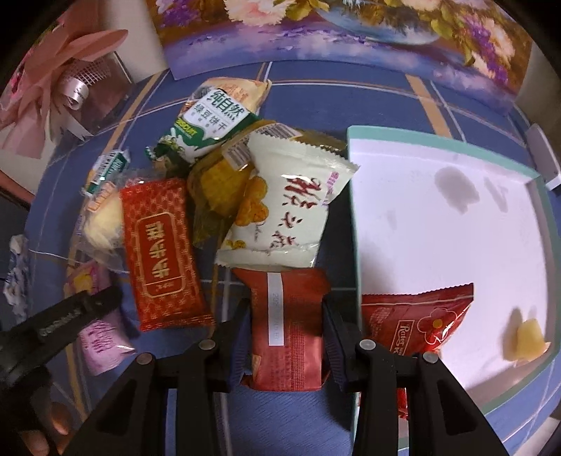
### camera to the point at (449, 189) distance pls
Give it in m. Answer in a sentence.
The point at (449, 189) is at a depth of 0.144 m.

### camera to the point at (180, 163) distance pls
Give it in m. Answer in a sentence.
The point at (180, 163) is at a depth of 0.149 m.

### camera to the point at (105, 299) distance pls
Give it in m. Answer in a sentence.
The point at (105, 299) is at a depth of 0.124 m.

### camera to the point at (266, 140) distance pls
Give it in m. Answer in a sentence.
The point at (266, 140) is at a depth of 0.111 m.

